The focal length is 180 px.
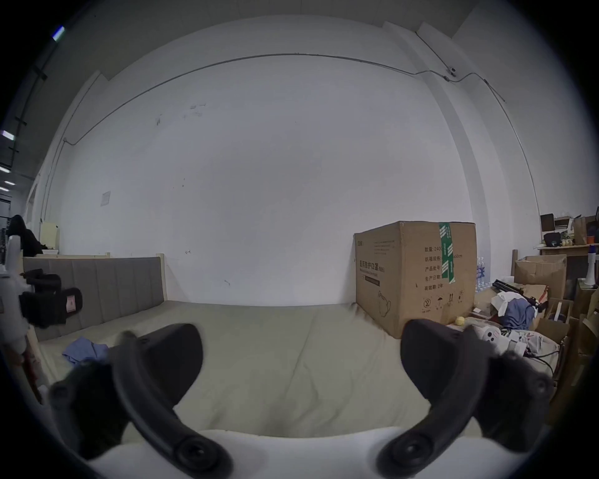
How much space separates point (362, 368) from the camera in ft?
1.464

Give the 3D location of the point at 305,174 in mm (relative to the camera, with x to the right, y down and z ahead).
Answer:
(50, -488, 1267)

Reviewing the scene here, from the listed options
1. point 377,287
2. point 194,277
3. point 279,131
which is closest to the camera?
point 377,287

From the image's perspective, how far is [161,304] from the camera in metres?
1.021

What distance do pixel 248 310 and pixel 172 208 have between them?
1.032 metres

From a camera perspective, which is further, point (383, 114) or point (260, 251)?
point (383, 114)

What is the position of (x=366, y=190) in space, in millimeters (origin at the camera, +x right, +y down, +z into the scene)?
(514, -380, 1268)

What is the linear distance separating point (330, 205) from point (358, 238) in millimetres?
308

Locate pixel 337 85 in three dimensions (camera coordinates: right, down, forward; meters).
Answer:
(0.387, -1.575, 1.334)

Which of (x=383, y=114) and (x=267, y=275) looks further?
(x=383, y=114)

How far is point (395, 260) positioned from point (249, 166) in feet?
3.867

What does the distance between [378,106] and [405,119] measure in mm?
310

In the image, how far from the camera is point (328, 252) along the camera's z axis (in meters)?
1.237

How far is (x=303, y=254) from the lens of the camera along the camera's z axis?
123.2 centimetres

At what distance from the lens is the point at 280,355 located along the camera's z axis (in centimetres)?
55.9

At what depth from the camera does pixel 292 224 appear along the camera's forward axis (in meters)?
1.243

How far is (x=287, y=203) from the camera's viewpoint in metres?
1.251

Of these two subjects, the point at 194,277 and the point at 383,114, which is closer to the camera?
the point at 194,277

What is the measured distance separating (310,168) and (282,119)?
540 mm

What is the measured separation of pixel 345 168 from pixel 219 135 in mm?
1115

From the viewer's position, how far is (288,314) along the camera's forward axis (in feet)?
3.280

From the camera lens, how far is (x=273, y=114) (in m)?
1.296

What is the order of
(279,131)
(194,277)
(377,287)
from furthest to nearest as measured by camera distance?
(279,131) > (194,277) > (377,287)
